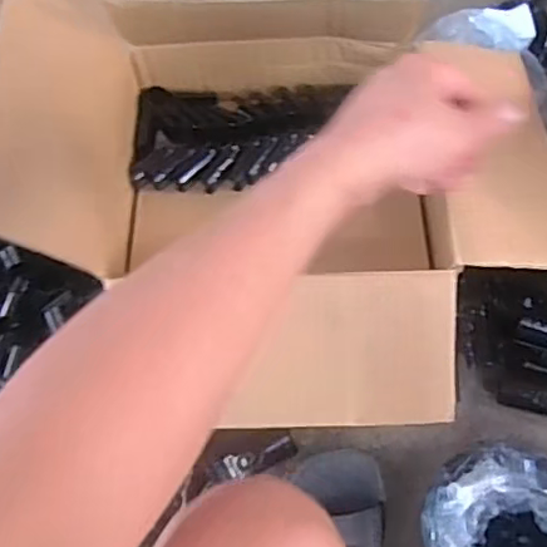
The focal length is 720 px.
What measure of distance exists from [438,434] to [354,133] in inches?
17.92

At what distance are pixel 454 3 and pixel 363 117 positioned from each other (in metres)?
0.670

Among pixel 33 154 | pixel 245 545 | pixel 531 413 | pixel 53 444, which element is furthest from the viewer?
pixel 531 413

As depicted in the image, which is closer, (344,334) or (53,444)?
(53,444)

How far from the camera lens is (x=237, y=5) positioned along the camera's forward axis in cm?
66.9

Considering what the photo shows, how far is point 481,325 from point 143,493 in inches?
20.17

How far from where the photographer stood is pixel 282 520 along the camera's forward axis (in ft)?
1.135

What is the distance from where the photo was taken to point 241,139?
77.4cm

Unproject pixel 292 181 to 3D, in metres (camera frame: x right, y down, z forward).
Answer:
(0.010, -0.048, 0.367)

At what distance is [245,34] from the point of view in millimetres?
702

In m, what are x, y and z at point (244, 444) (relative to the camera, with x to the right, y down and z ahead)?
(-0.027, 0.168, 0.748)

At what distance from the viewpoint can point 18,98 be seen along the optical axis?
625 mm

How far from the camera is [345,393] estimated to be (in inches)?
25.58

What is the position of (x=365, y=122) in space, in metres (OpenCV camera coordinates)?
(0.051, -0.084, 0.392)

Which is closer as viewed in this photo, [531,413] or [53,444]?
[53,444]

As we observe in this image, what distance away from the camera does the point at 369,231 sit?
0.758m

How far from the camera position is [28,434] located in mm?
282

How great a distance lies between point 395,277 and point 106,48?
38.2 cm

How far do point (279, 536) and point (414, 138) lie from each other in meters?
0.211

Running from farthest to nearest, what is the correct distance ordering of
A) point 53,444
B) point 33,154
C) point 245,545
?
1. point 33,154
2. point 245,545
3. point 53,444

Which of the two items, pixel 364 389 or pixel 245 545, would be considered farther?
pixel 364 389

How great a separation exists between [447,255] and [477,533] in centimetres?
25.1

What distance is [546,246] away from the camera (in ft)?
2.138
